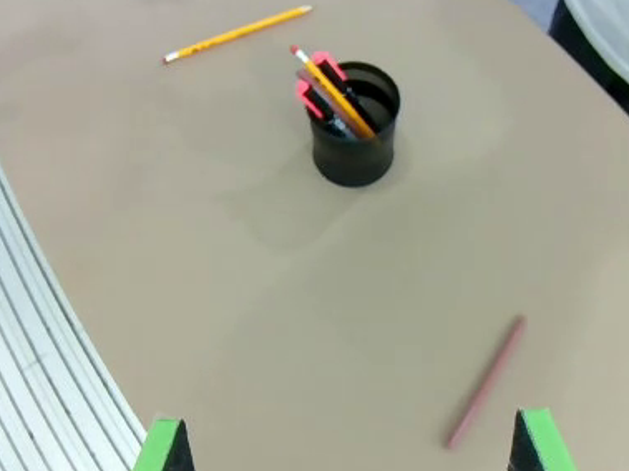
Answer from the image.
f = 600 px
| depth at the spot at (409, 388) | 52.7 centimeters |
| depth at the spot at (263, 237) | 58.4 centimeters |
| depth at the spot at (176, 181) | 61.0 centimeters |
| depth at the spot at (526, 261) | 55.8 centimeters |
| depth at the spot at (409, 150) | 60.5 centimeters |
